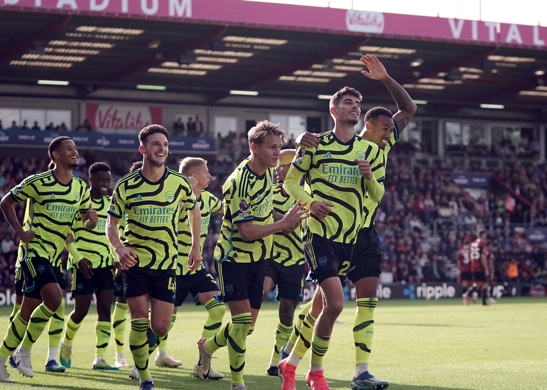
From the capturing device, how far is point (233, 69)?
217ft

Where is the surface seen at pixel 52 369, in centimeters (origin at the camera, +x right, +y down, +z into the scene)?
(-251, 198, 1718)

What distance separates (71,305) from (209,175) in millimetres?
27555

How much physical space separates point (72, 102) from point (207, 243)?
16.2 meters

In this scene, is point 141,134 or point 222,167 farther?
point 222,167

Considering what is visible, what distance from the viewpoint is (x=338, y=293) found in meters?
13.3

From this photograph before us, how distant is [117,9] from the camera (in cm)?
4999

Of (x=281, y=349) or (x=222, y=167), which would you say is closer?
(x=281, y=349)

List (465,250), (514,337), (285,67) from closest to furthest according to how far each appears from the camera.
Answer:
1. (514,337)
2. (465,250)
3. (285,67)

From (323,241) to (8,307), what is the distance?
3181 centimetres

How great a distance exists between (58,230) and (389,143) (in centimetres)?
381

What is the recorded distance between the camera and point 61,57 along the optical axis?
60.8 meters

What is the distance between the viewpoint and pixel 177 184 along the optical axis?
46.8 ft

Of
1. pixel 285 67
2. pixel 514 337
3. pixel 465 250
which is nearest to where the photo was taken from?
pixel 514 337

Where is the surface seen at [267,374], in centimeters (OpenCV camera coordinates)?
(-7, 198, 1671)

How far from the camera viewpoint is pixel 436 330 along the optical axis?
93.4ft

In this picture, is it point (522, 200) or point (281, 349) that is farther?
point (522, 200)

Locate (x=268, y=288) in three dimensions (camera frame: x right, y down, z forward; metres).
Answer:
(-0.05, 1.05, 17.00)

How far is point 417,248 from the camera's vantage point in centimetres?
6489

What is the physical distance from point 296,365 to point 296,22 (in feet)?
135

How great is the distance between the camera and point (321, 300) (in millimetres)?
15041

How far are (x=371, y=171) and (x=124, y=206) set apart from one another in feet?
7.50

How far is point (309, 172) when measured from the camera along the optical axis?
46.5 ft
